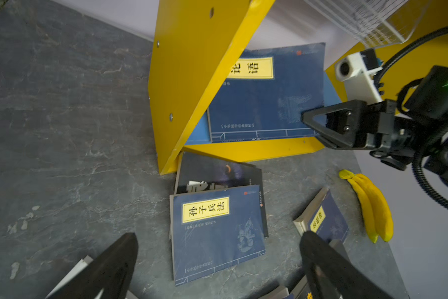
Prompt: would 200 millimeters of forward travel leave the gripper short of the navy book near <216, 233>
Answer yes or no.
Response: no

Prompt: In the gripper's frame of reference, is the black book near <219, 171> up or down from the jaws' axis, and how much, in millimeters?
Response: 118 millimeters down

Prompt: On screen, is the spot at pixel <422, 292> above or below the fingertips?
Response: below

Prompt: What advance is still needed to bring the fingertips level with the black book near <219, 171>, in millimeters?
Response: ~241 millimeters

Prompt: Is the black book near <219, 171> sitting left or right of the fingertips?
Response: right

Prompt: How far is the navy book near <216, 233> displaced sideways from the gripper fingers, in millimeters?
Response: 5 millimeters right

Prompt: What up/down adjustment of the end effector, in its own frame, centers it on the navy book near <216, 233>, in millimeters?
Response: 182 millimeters down

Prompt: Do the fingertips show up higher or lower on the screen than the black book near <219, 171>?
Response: lower

